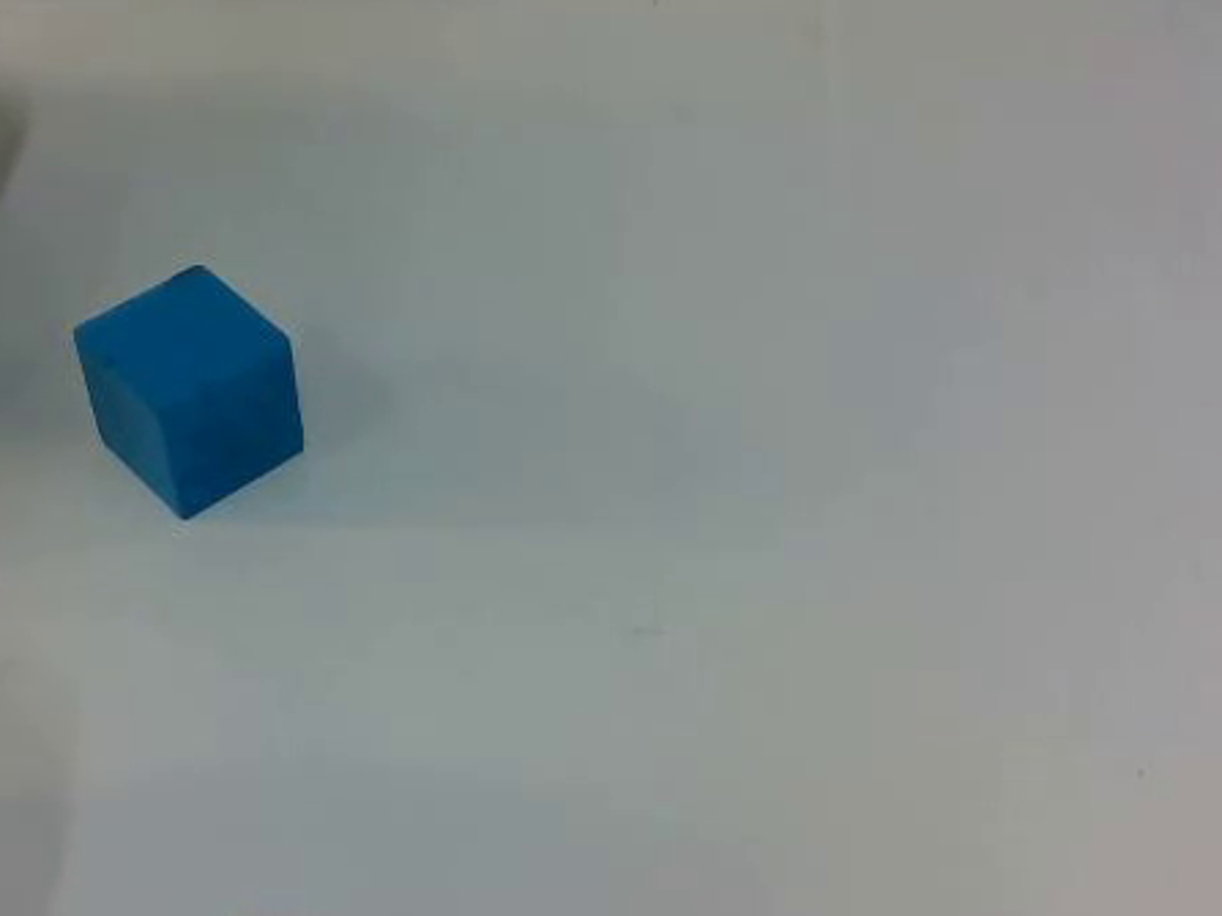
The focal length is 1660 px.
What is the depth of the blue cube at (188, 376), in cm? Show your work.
Real size ≈ 6.6 cm
Edges: (142, 296), (248, 481)
Size in the image = √((248 − 142)² + (481 − 296)²) = 213 px
Depth = focal length × real size ÷ size in the image = 1660 × 6.6 ÷ 213 = 51.4 cm
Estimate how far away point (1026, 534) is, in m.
0.503
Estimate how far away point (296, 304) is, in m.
0.591
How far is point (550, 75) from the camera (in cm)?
67.4
